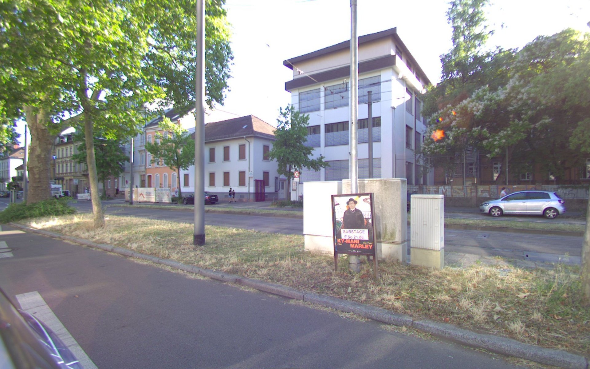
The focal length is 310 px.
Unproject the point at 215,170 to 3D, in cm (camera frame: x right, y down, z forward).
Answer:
(-998, -169, 4092)

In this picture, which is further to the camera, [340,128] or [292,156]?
[340,128]

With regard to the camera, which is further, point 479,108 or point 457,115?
point 457,115

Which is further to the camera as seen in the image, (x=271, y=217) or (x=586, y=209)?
(x=586, y=209)

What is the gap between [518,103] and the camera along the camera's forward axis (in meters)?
20.3

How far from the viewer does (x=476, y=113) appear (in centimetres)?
2037

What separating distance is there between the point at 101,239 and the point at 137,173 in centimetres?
4858

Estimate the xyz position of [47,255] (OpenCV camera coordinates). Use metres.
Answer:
(-5.55, 1.60, 7.00)

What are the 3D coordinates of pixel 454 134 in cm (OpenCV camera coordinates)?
(1180, -339, 2199)

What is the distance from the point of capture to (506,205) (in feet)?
59.5

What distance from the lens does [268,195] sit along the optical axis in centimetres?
3927

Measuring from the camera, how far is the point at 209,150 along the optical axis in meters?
41.5

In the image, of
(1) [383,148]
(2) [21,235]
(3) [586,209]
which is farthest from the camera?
(1) [383,148]

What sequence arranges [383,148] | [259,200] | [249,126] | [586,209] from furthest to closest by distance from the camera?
[249,126] > [259,200] > [383,148] > [586,209]

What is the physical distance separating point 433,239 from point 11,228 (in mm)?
16503

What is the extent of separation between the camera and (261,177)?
38096mm

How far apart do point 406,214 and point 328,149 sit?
26.1m

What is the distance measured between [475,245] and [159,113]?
444 inches

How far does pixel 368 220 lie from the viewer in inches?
173

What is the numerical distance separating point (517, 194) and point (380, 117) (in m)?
12.8

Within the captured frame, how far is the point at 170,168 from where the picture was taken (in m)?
40.4

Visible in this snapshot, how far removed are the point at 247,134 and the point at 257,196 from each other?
7.30m

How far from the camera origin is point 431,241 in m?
9.16
